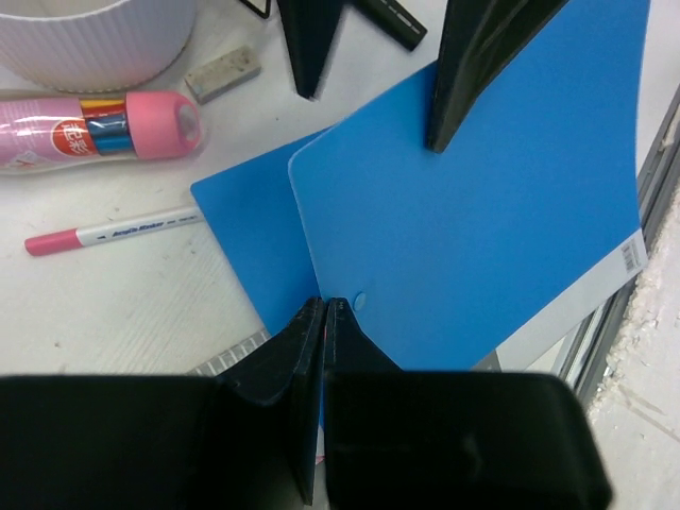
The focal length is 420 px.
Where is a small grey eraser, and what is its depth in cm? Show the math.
Position in the image: (221, 74)
Endpoints: (190, 91), (256, 56)
Size in pixels = √((256 - 190)² + (91 - 56)²) = 75 px
Physical size ≈ 5.6 cm
Distance from the camera = focal length · physical size / size in pixels = 420 · 5.6 / 75 = 31.4 cm
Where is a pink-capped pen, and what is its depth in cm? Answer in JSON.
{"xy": [112, 227], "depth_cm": 27.2}
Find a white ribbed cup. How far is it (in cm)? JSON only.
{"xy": [97, 44], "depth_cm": 22.4}
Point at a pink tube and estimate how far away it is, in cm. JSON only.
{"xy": [107, 128], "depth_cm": 25.3}
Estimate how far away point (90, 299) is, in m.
0.272
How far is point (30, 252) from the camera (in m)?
0.262
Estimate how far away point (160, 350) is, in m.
0.277
